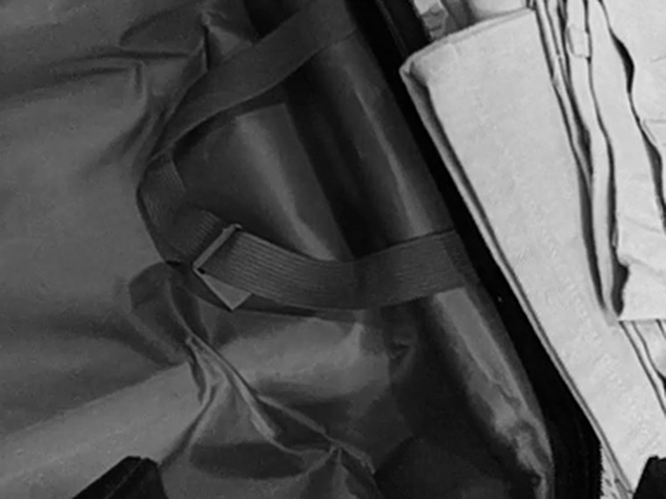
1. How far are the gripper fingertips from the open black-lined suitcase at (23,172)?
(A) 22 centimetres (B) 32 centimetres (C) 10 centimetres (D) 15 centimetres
A
